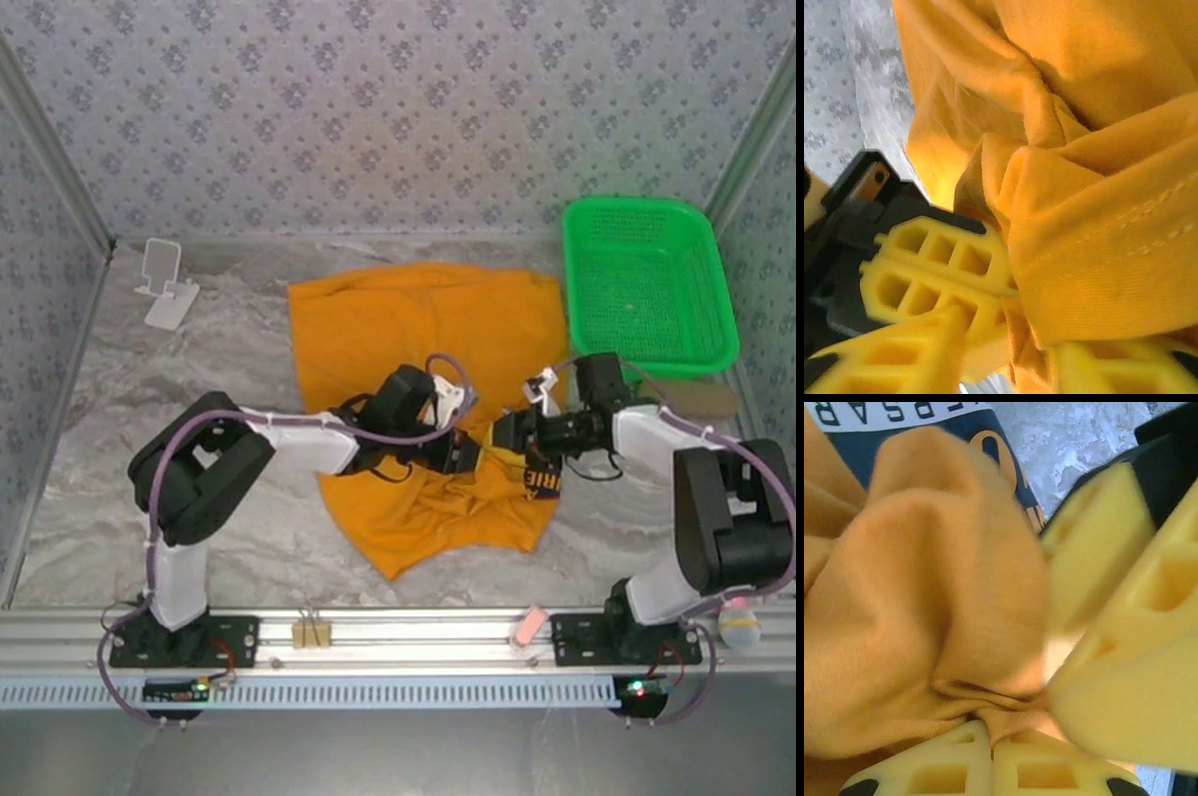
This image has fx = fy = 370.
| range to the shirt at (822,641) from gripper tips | 4.8cm. |
